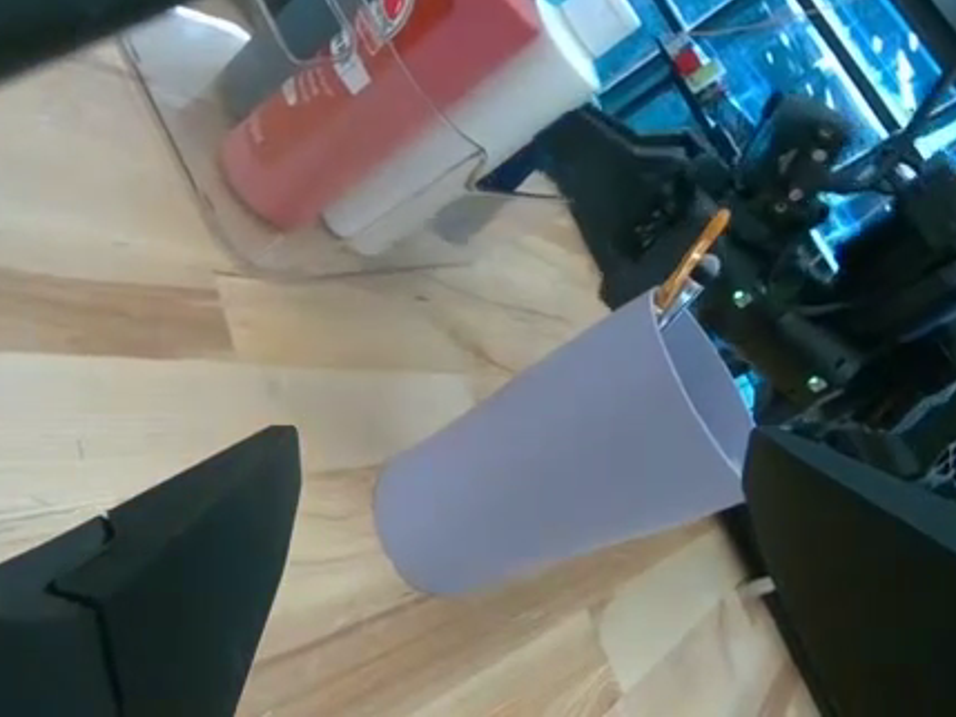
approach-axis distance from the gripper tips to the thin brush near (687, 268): 13.9 cm
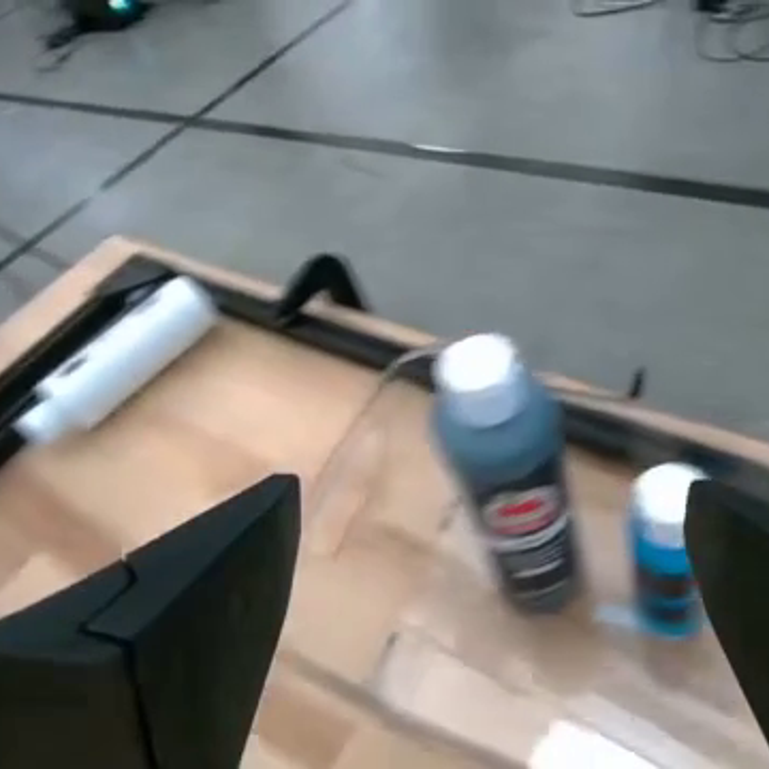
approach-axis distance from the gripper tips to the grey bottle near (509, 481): 14.3 cm
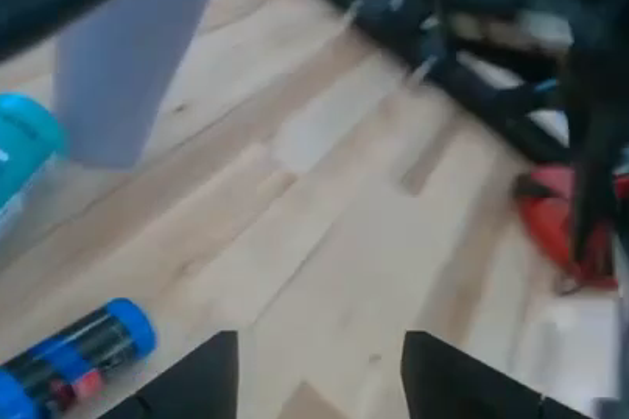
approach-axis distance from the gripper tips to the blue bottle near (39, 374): 8.3 cm
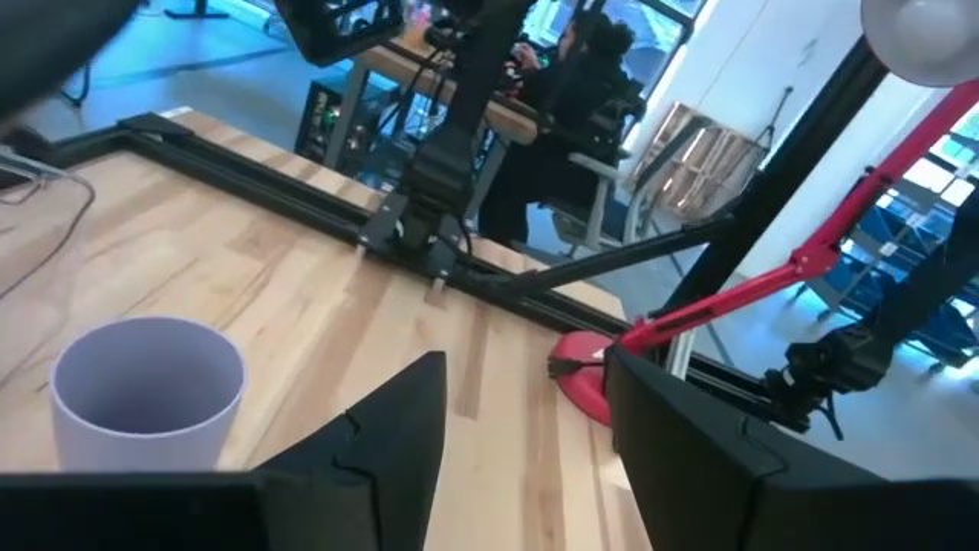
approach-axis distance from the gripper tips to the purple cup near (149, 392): 13.3 cm
